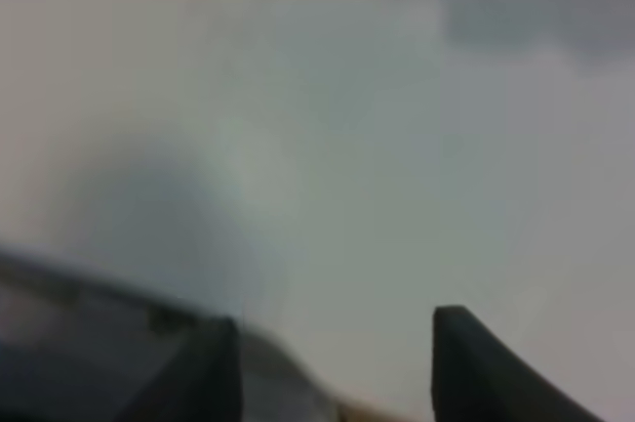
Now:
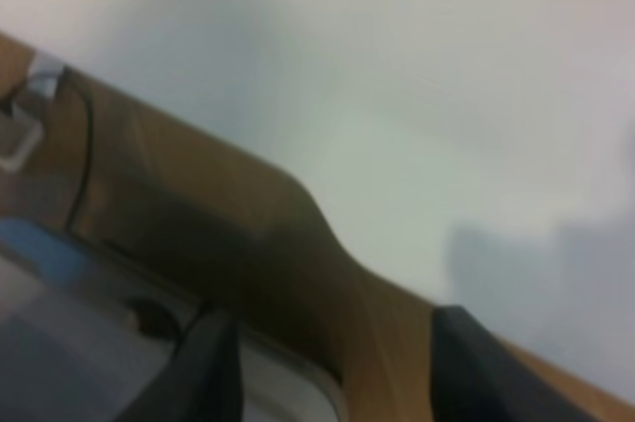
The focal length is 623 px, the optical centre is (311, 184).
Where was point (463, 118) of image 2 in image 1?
[416, 262]
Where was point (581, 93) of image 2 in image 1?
[528, 233]
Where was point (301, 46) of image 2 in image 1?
[250, 202]
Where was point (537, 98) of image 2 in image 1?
[485, 240]
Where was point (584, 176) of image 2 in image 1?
[532, 309]
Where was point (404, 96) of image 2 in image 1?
[358, 245]
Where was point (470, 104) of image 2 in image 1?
[422, 249]
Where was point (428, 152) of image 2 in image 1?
[386, 294]
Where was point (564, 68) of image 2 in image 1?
[511, 209]
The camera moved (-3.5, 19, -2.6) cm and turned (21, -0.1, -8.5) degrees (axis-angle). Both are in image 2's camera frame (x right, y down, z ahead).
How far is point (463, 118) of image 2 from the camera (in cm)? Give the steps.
In image 1: (416, 262)
Lens distortion: small
Corrected for the turn = (416, 262) rotated by (-21, 0.1, 8.5) degrees = (398, 534)
Disparity in y = 534 - 118 = 416 px
Pixels from centre = 534 - 184 = 350 px
Depth = (focal length * move down - pixels from centre * move ahead) / disparity = (623 * 19 - 350 * (-2.6)) / 416 = (11837 - (-910)) / 416 = 12747 / 416 = 30.6 cm
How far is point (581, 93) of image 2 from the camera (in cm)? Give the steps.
In image 1: (528, 233)
Lens distortion: small
Corrected for the turn = (528, 233) rotated by (-21, 0.1, 8.5) degrees = (525, 518)
Disparity in y = 518 - 93 = 425 px
Pixels from centre = 518 - 184 = 334 px
Depth = (focal length * move down - pixels from centre * move ahead) / disparity = (623 * 19 - 334 * (-2.6)) / 425 = (11837 - (-868.4)) / 425 = 12705.4 / 425 = 29.9 cm
